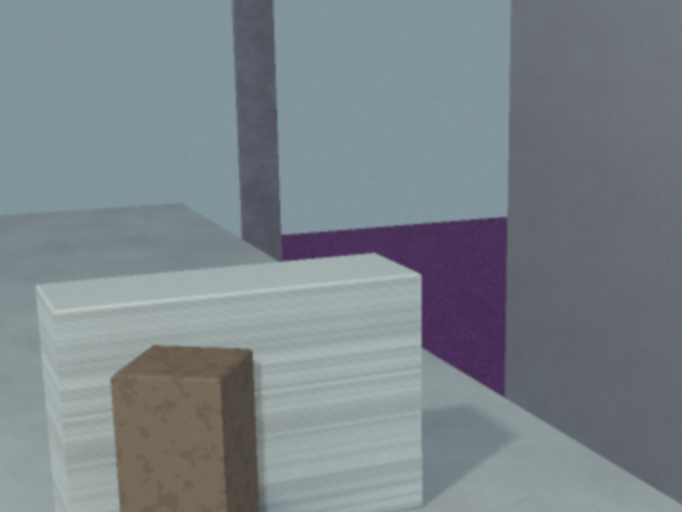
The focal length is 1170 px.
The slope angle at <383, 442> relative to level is 90°.
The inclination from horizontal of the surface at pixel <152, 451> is 90°.
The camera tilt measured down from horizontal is 11°.
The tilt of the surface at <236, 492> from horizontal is 90°.
